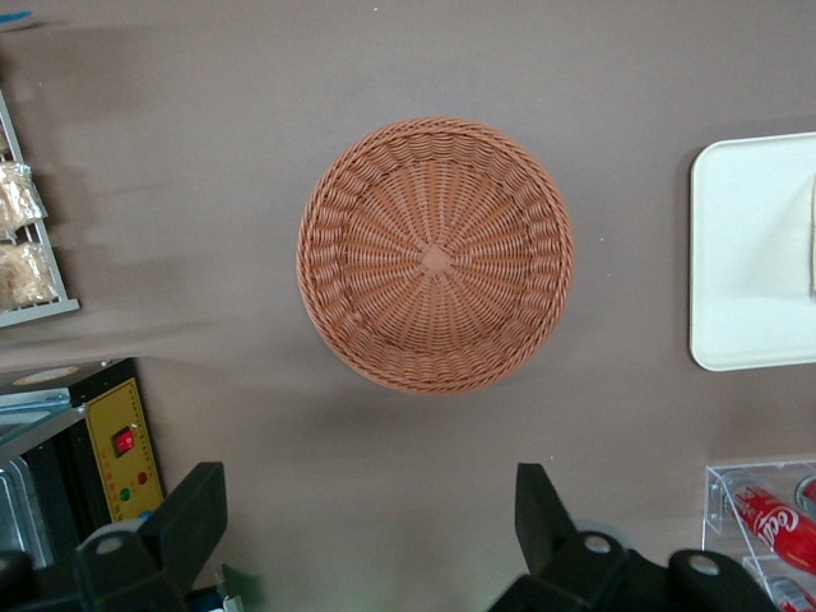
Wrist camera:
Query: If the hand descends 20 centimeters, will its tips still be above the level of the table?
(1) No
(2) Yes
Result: 2
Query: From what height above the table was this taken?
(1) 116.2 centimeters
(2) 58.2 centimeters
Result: 2
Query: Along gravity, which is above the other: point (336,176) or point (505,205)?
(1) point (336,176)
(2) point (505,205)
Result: 1
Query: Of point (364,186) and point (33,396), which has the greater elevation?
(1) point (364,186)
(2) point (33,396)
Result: 2
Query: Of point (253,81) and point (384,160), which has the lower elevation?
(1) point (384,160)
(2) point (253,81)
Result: 2
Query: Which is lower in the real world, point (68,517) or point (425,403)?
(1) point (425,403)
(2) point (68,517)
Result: 1
